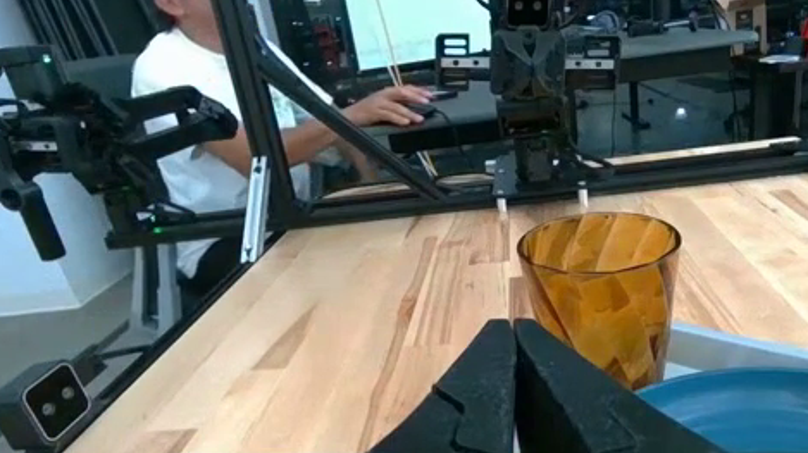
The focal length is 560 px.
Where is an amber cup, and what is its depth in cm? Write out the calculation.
Location: (584, 293)
Endpoints: (530, 290), (670, 306)
Size in the image = √((670 - 530)² + (306 - 290)²) = 141 px
Real size ≈ 7.3 cm
Distance from the camera = focal length × real size / size in the image = 560 × 7.3 / 141 = 29.0 cm
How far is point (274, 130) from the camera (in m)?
0.752
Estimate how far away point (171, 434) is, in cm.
39.5
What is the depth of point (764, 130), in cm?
229.2
